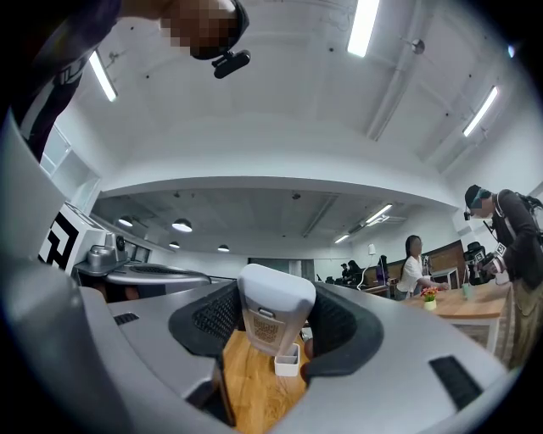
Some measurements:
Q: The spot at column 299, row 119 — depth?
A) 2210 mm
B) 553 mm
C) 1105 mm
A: A
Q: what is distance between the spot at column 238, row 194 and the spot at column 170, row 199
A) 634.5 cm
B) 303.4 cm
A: B
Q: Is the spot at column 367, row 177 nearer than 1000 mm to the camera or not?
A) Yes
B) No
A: B
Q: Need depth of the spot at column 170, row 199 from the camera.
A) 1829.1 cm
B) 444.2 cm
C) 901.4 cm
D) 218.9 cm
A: B
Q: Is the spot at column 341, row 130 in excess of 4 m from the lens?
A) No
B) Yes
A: A
